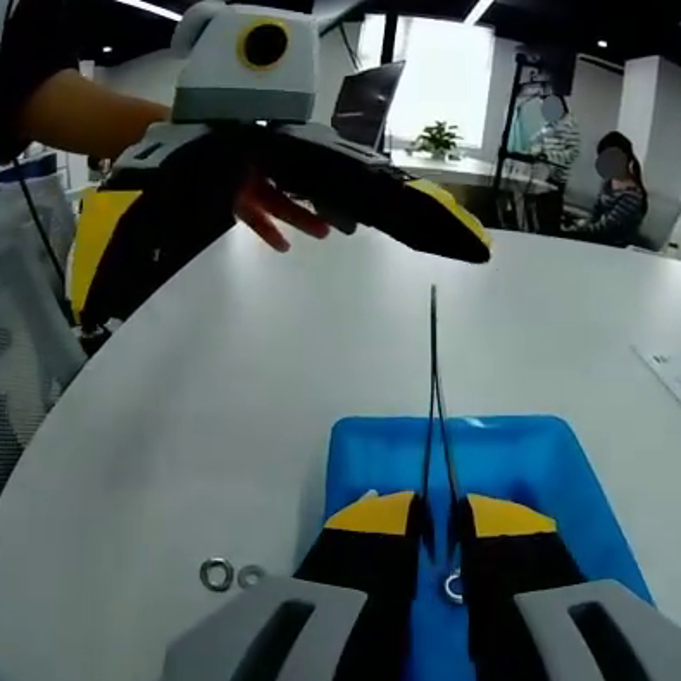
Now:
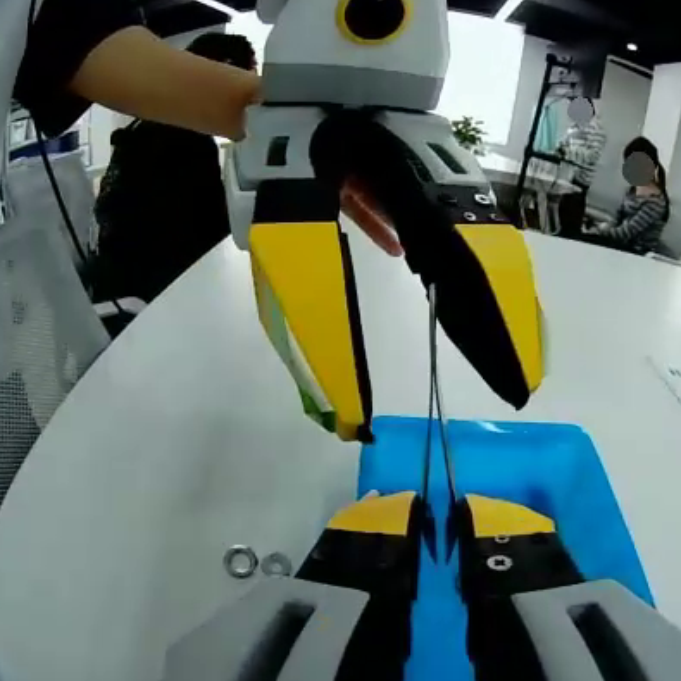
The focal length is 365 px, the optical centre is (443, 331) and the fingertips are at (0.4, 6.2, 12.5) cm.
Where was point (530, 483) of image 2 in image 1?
[512, 478]
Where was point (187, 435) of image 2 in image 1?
[163, 446]
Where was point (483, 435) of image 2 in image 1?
[466, 431]
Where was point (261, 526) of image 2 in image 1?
[237, 538]
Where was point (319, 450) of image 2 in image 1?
[298, 455]
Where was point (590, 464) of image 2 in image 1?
[573, 456]
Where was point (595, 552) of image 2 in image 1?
[586, 547]
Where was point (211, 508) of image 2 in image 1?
[187, 519]
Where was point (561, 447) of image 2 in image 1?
[540, 439]
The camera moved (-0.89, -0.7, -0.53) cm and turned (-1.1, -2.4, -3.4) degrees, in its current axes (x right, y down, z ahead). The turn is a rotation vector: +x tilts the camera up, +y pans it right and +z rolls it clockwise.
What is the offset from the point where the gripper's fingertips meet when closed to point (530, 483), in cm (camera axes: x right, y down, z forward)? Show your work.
Same point in image 1: (512, 478)
Lens distortion: too large to triangulate
Depth ≈ 20.5 cm
Right of the camera ≈ 5.3 cm
Down from the camera ≈ 9.3 cm
From the fingertips = (right, down, depth) - fingertips = (5.3, 9.3, 20.5) - (0.4, 6.2, 12.5) = (4.9, 3.1, 8.0) cm
Between the fingers? no
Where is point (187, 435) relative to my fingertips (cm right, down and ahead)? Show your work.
Same point in image 1: (163, 446)
Lens distortion: too large to triangulate
Depth ≈ 19.3 cm
Right of the camera ≈ -17.1 cm
Down from the camera ≈ 6.9 cm
From the fingertips = (right, down, depth) - fingertips = (-17.1, 6.9, 19.3) - (0.4, 6.2, 12.5) = (-17.5, 0.7, 6.8) cm
Between the fingers? no
